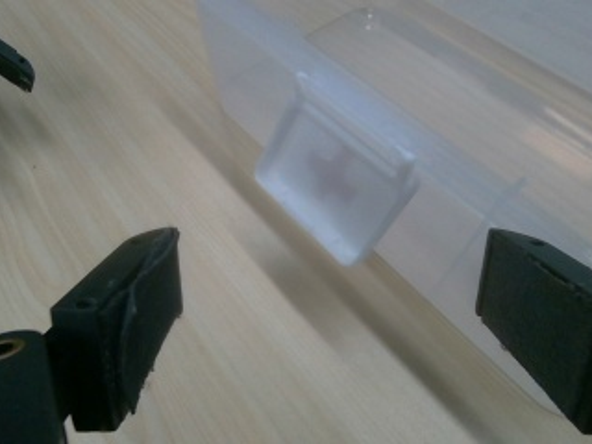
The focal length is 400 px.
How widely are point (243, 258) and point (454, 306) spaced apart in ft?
0.384

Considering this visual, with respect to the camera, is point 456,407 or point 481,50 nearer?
point 456,407

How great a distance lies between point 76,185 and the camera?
260 mm

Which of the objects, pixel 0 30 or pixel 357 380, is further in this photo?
pixel 0 30

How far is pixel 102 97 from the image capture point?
11.79 inches

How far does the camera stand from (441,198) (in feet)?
0.501

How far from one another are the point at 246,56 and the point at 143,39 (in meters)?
0.176

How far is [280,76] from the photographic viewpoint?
18.8 cm

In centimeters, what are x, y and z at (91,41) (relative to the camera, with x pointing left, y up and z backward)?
(17.1, 15.1, -33.2)

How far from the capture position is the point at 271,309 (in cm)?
21.7

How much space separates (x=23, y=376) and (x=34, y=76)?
0.258 metres

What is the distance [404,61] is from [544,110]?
0.107 metres

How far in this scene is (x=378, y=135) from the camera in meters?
0.147

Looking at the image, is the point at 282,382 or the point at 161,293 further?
the point at 282,382

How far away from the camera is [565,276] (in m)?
0.074

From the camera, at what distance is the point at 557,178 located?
259mm

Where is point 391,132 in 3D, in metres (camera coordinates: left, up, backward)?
(-0.035, 0.033, -0.147)

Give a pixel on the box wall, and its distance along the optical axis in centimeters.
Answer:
(457, 222), 15.6 centimeters
